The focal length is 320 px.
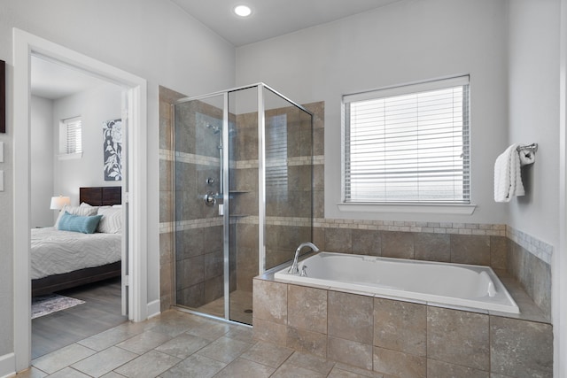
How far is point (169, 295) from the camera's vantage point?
2922 millimetres

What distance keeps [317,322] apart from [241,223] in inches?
40.1

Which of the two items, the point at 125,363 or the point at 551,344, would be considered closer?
the point at 551,344

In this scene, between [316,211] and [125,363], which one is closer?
[125,363]

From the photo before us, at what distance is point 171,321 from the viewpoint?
8.71 ft

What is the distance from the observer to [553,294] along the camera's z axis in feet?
5.06

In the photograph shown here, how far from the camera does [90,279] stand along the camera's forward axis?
3.70m

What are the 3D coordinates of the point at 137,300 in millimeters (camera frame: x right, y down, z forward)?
(-1194, 915, 2645)

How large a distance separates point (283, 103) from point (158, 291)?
2006 millimetres

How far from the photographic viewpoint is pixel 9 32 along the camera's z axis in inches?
72.8

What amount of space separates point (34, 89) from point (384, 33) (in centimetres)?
552

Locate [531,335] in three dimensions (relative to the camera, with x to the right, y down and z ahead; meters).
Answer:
(1.22, 0.73, 1.59)

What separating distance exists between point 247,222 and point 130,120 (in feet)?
4.15

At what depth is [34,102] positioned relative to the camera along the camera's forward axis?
5.61 m

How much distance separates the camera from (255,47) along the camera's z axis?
3.71m

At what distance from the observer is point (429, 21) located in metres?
2.82

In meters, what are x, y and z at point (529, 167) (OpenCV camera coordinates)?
(1.45, -0.13, 1.90)

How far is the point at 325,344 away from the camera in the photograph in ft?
6.84

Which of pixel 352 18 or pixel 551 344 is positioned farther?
pixel 352 18

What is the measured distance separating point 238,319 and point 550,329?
2026mm

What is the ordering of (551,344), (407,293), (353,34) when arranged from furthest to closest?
1. (353,34)
2. (407,293)
3. (551,344)

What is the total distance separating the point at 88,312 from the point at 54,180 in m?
3.99

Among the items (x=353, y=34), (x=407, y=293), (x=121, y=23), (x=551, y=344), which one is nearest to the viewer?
(x=551, y=344)
